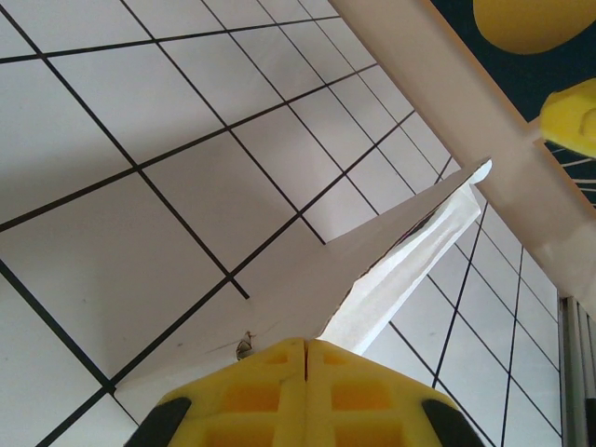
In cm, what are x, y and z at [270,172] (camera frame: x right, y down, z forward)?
(-2.3, -4.8, 33.6)

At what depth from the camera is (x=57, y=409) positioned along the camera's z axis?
0.173 meters

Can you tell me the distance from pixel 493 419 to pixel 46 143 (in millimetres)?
453

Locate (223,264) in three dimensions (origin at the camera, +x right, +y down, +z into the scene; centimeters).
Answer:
(-5.2, 2.7, 26.4)

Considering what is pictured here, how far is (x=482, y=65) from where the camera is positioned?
1.904 feet

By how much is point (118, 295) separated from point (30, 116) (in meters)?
0.127

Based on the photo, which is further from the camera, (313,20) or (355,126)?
(313,20)

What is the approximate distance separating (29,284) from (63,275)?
0.052 ft

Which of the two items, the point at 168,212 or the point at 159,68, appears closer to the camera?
the point at 168,212

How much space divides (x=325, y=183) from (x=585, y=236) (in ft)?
1.708

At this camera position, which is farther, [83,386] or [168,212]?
[168,212]

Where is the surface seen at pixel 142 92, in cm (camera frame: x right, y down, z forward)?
(-12.1, -10.5, 29.0)

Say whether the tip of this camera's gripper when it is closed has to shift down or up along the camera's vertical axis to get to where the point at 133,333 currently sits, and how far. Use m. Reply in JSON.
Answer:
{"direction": "down", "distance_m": 0.027}

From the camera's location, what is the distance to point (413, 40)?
0.611 metres

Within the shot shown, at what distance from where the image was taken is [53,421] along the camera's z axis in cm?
17.0

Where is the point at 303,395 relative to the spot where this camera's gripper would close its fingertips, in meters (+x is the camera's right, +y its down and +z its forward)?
(0.000, -0.004, -0.029)

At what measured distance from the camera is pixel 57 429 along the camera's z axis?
0.170 m

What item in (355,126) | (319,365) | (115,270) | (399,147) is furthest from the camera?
(399,147)

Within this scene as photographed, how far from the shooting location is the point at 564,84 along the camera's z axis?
1.773 ft

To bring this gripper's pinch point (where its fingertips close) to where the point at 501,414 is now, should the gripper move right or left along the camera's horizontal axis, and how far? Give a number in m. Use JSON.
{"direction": "right", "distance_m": 0.211}

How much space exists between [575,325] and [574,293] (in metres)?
0.099

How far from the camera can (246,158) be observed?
32.5 centimetres

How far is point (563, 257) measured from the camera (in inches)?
25.44

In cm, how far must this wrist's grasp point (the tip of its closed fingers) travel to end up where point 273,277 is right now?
19.2

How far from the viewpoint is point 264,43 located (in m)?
0.429

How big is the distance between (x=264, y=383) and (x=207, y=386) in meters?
0.011

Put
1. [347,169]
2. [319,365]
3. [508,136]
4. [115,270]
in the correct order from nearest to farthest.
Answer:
[319,365], [115,270], [347,169], [508,136]
